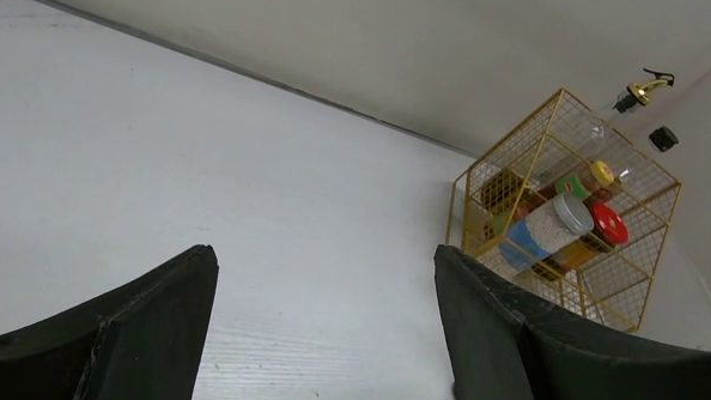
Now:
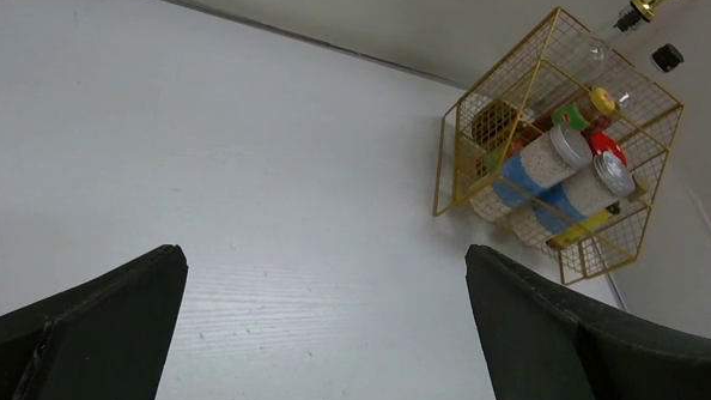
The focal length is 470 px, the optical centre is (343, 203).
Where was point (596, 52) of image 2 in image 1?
[597, 130]
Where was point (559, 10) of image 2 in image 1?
[563, 91]
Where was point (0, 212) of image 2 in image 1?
[50, 235]
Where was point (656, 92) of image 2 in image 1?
[655, 170]
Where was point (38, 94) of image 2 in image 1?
[93, 135]
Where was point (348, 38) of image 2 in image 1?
[369, 105]
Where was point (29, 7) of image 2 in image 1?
[94, 62]
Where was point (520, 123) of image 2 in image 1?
[526, 190]
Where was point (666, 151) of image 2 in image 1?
[665, 226]
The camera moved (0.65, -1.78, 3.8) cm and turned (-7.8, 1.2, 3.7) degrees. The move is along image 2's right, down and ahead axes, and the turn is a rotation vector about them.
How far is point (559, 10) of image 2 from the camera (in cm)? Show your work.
In image 1: (563, 91)
Lens distortion: small
Corrected for the turn = (563, 91) rotated by (7.8, -1.2, -3.7) degrees = (551, 8)
Parallax in x = 551 - 559 = -8 px, too small to triangulate
Depth by eye ≈ 60.5 cm
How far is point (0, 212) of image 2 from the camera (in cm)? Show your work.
In image 1: (50, 235)
Lens distortion: small
Corrected for the turn = (50, 235) rotated by (7.8, -1.2, -3.7) degrees = (38, 190)
Parallax in x = 38 - 0 = 38 px
Pixels from centre = 38 - 343 = -305 px
Depth = (focal length * move right - pixels from centre * move ahead) / parallax = (470 * 0.65 - (-305) * 3.8) / 38 = (305.5 - (-1159)) / 38 = 1464.5 / 38 = 38.5 cm
